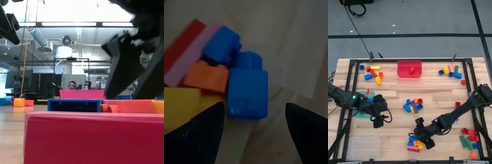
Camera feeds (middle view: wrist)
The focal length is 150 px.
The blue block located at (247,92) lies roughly 0.013 metres from the fingertips.
